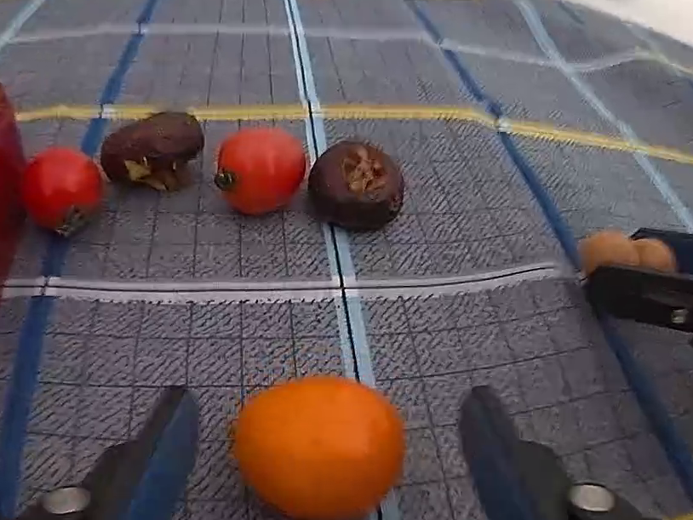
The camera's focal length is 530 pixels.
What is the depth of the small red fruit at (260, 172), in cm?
19.7
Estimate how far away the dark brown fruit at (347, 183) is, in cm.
19.3
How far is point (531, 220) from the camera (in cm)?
21.8
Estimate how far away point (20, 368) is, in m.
0.139
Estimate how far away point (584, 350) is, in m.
0.172
